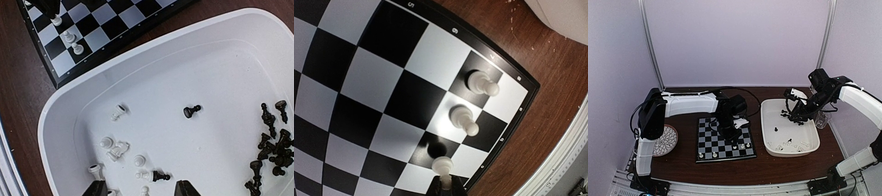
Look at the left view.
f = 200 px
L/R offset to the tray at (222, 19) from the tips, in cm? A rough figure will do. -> right by 10 centimetres
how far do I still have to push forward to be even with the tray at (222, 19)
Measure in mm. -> 165 millimetres
